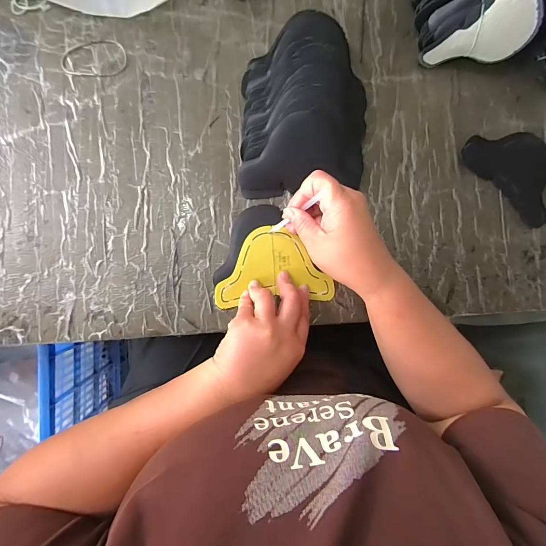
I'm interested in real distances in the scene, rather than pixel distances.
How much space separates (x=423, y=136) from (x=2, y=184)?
49.6 centimetres

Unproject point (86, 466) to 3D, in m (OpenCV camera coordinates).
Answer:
(-0.155, 0.161, 0.266)

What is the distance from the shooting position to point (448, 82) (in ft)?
1.346

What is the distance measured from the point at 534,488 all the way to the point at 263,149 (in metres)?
0.384

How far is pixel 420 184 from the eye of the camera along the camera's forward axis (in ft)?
1.316

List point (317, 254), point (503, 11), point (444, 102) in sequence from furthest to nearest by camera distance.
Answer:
point (444, 102) → point (503, 11) → point (317, 254)

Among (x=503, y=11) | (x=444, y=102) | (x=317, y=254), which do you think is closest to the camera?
(x=317, y=254)

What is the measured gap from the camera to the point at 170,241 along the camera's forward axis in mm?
367

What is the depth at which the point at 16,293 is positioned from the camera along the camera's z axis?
0.346 metres

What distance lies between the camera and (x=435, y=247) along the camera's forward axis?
1.313 ft

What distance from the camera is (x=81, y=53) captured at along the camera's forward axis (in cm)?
36.4

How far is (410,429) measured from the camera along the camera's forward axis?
255 mm

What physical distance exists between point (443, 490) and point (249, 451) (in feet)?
0.442

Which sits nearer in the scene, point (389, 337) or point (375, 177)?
point (389, 337)

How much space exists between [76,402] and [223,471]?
533 mm

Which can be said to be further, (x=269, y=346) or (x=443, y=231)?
(x=443, y=231)

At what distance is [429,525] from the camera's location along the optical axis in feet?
0.652

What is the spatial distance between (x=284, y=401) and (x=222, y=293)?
0.136 metres

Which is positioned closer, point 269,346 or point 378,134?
point 269,346

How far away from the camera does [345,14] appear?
40.2 cm

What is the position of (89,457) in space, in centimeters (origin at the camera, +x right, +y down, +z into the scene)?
(-15.4, 15.6, 26.9)

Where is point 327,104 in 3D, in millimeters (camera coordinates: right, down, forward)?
(59, -183, 348)

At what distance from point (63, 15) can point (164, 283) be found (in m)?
0.324
